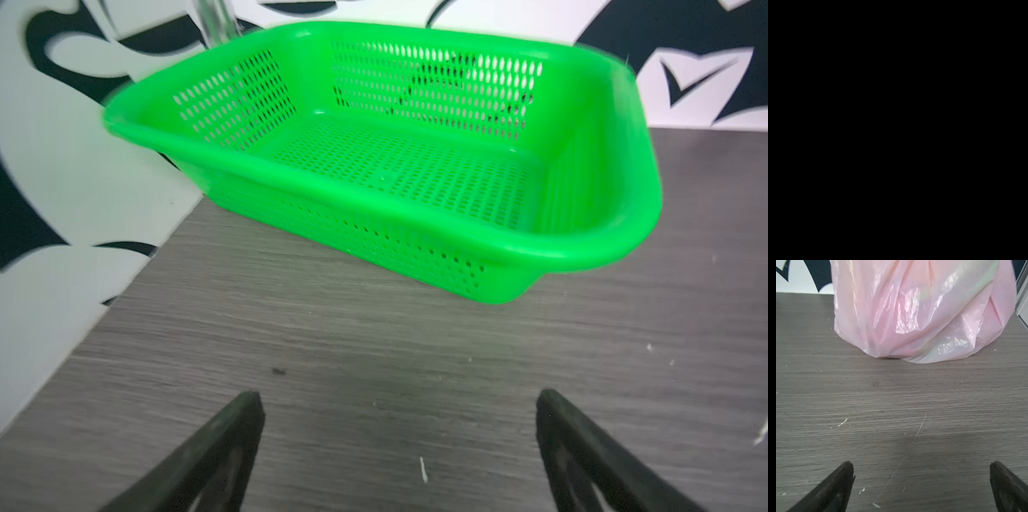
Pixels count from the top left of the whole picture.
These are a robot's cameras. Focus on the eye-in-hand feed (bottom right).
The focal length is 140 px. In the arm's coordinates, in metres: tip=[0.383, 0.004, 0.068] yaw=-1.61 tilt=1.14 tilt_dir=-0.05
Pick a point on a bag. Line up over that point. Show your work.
Bag: at (922, 314)
Where the gripper would land: (919, 480)
Offset right in the image ≈ 0.002 m
Offset up in the image ≈ 0.129 m
Image right, in the arm's axes = (cos(yaw), sin(yaw)) = (cos(-1.61), sin(-1.61)) = (-0.039, -0.999)
Image up, in the arm's axes = (-sin(yaw), cos(yaw)) = (0.999, -0.039)
Move = offset right × image right + offset up × image up = 0.002 × (-0.039, -0.999) + 0.129 × (0.999, -0.039) = (0.129, -0.007) m
Goal = tip + move = (0.383, 0.004) + (0.129, -0.007) = (0.512, -0.003) m
Distance to move = √(0.129² + (-0.007)²) = 0.129 m
Lined up to begin with (within 0.02 m)? 0.129 ≥ 0.02, so no
